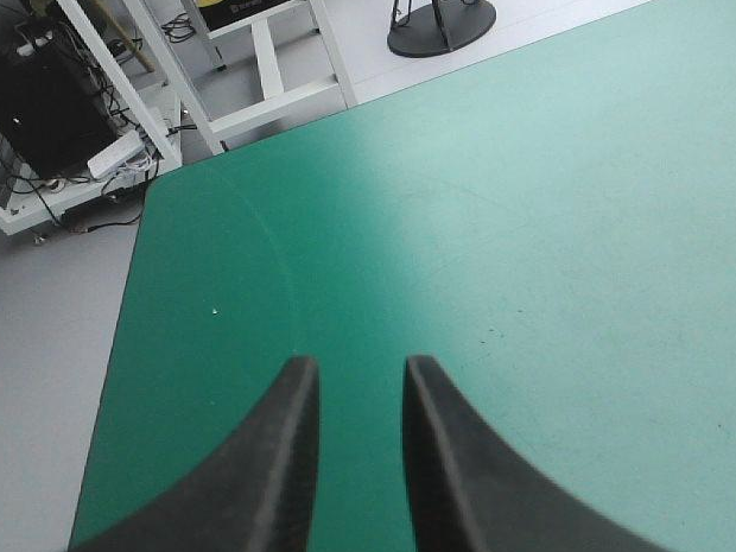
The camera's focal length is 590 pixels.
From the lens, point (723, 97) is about 59 centimetres away.
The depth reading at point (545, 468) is 41 centimetres.
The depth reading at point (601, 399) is 43 centimetres.
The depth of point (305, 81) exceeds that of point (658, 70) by 210 centimetres.
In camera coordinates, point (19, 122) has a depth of 238 centimetres.
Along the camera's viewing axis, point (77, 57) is 244 centimetres out.
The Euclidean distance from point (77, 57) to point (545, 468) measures 265 centimetres.
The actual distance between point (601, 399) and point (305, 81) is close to 259 centimetres.
